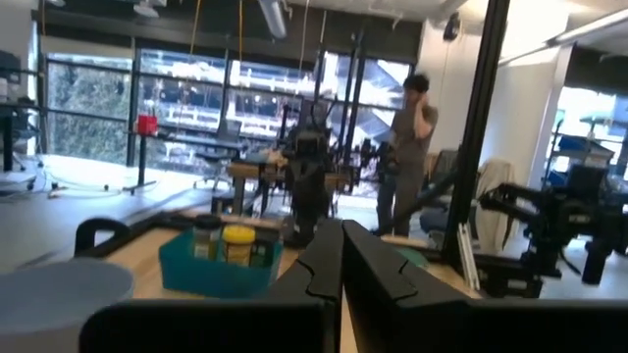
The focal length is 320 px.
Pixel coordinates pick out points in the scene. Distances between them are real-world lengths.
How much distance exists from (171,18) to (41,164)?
2589 millimetres

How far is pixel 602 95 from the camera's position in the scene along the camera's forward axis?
393.1cm

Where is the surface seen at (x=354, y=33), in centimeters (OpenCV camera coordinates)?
(53.3, -201.3, 437.0)

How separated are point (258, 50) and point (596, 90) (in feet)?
14.293

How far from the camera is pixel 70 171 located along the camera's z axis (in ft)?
13.974

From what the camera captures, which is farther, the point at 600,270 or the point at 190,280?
the point at 600,270

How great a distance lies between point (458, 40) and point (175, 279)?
4570 millimetres

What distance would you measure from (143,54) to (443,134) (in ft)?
13.655

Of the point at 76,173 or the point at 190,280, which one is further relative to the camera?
the point at 76,173

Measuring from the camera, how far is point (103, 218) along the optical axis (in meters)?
0.640

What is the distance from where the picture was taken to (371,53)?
4.379 meters

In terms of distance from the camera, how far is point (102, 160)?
4.399 m

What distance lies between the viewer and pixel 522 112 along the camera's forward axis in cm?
368.1

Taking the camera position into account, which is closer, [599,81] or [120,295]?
[120,295]

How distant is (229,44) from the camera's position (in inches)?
169.54

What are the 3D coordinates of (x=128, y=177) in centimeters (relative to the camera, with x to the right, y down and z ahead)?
(-257.0, -2.3, 431.5)

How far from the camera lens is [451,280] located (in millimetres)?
692
